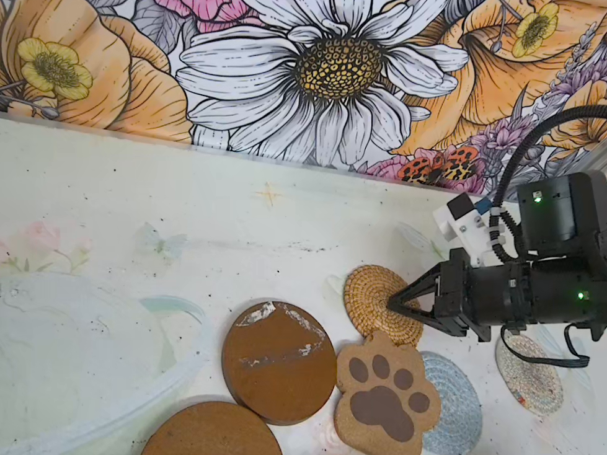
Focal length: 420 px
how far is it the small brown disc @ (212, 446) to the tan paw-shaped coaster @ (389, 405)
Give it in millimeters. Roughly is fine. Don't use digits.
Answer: one hundred seventy-seven millimetres
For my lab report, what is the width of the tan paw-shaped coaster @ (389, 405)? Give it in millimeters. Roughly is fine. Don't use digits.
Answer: one hundred fourteen millimetres
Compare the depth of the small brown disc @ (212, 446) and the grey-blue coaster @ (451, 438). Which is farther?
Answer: the grey-blue coaster
